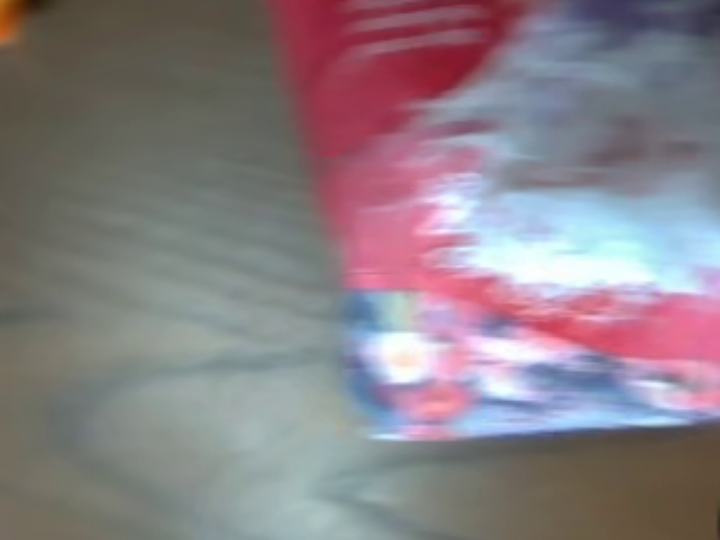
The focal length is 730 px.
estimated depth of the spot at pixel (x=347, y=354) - 0.221 m.
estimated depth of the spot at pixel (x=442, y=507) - 0.238 m.
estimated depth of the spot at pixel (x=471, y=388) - 0.160 m.
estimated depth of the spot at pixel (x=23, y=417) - 0.236 m.
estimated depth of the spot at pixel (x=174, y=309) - 0.220 m.
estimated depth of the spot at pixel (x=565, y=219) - 0.140 m.
